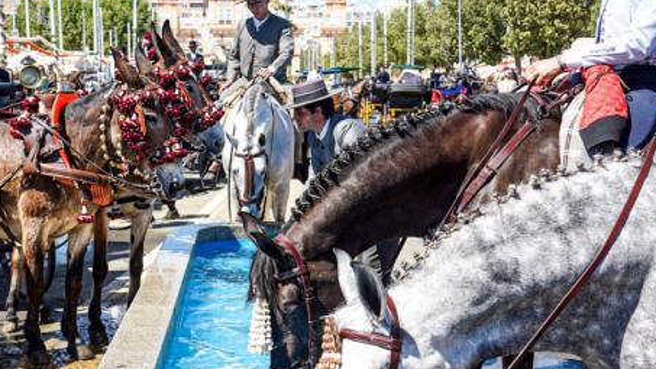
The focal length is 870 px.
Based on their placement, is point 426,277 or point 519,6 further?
point 519,6

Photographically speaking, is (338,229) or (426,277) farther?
(338,229)

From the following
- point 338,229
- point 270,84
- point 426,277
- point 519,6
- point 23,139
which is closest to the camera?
point 426,277

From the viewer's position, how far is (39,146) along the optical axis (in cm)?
692

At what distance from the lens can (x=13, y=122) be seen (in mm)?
7266

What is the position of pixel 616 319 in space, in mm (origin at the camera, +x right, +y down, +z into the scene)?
(1024, 489, 3208)

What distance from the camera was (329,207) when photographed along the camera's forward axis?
472 centimetres

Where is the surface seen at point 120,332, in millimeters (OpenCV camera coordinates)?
(-1585, 1127, 6454)

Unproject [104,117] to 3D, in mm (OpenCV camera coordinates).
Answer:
(-1833, -546, 7060)

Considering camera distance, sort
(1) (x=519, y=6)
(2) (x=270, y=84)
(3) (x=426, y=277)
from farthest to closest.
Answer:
(1) (x=519, y=6), (2) (x=270, y=84), (3) (x=426, y=277)

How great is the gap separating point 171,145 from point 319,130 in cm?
230

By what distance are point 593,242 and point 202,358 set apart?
15.3ft

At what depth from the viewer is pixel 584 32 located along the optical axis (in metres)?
49.0

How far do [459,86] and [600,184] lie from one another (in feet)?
101

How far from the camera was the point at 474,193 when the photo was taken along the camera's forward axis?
184 inches

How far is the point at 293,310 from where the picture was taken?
459cm

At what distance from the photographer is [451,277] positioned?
308cm

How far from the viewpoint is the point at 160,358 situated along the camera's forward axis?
6.10m

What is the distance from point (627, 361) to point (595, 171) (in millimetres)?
696

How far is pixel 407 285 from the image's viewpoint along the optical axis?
310 cm

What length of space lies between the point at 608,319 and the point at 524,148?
189cm

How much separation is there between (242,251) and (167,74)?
549 cm

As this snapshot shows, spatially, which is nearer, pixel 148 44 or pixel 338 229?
pixel 338 229
